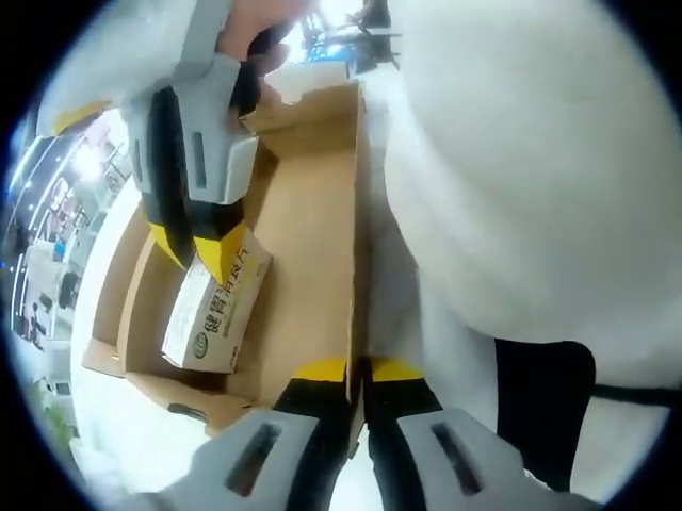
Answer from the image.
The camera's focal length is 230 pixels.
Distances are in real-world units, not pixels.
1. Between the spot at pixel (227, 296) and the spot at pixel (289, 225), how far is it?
10 cm
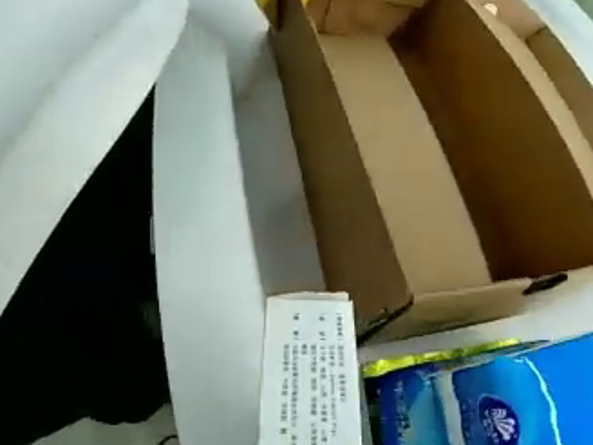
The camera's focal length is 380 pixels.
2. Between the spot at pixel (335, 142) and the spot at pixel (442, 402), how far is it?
13 cm
